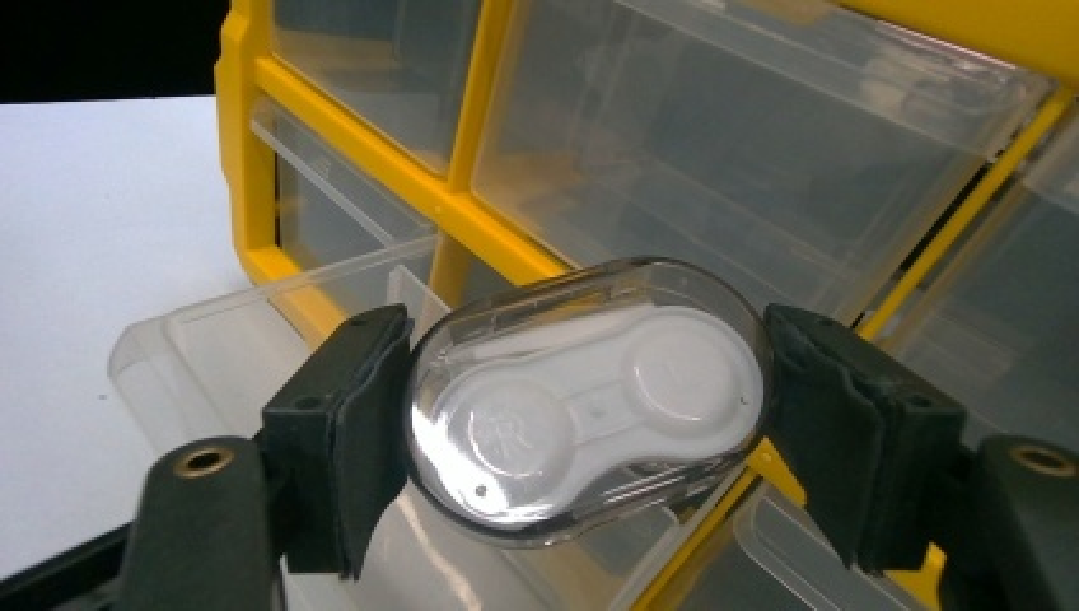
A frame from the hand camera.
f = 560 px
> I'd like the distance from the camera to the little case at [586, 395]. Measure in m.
Approx. 0.075 meters.
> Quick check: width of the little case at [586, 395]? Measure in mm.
Approx. 34 millimeters.
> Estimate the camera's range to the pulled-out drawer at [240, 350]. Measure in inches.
Approx. 10.3 inches.
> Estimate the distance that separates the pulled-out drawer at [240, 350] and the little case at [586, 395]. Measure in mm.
Approx. 238 millimeters.
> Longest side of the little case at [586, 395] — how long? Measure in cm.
Approx. 5.2 centimeters.
